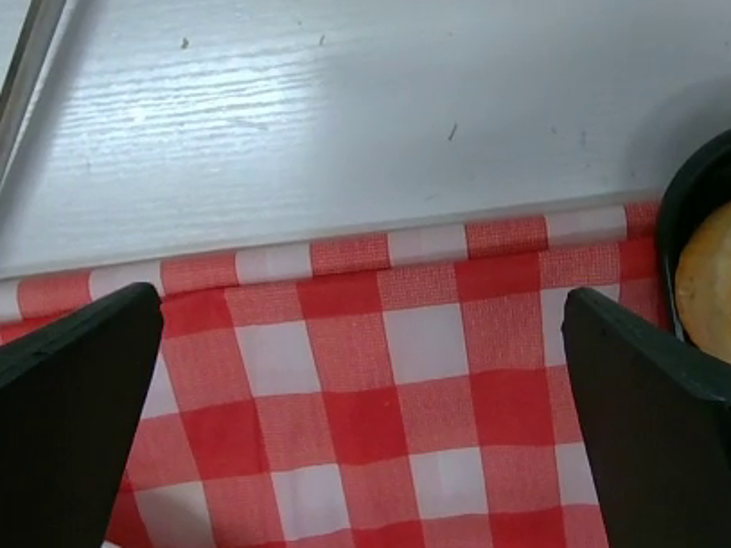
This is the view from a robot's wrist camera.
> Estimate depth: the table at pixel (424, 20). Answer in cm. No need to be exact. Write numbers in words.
twenty-four centimetres
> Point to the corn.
not visible
